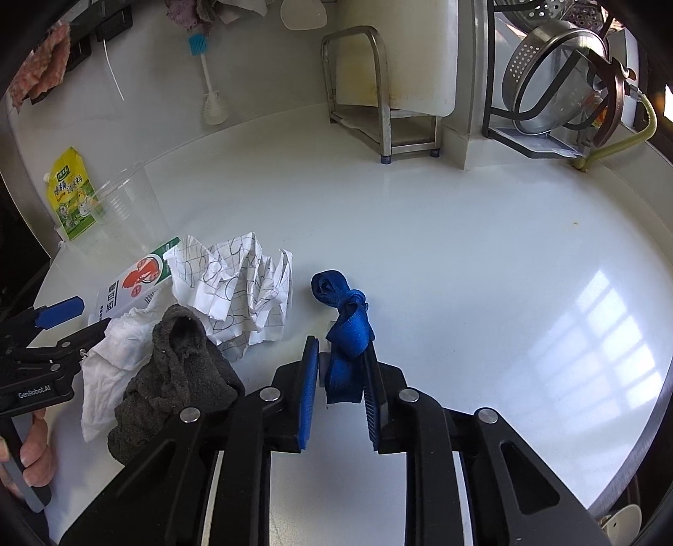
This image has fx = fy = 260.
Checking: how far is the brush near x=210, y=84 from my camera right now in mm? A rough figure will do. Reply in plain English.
290 millimeters, roughly.
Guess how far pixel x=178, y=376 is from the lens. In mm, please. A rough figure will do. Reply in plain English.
Approximately 85 millimeters.
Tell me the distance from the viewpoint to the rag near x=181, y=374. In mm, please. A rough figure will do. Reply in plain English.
It's 86 millimeters away.
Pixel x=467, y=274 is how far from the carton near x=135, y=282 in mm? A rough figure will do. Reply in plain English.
About 249 millimeters.
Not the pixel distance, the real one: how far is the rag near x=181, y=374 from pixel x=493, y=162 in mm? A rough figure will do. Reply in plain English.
roughly 362 millimeters
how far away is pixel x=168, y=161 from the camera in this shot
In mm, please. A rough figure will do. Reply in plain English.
I'd say 355 millimeters.
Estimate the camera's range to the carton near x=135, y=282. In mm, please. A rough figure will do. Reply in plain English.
Its depth is about 158 millimeters.
